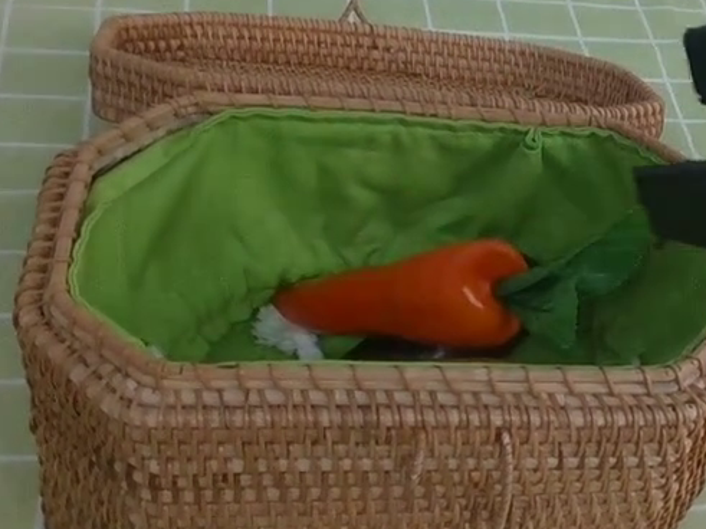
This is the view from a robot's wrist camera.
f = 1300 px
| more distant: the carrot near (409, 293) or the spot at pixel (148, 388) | The carrot near (409, 293) |
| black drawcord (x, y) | Black drawcord not found |
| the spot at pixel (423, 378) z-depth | 42.9 centimeters |
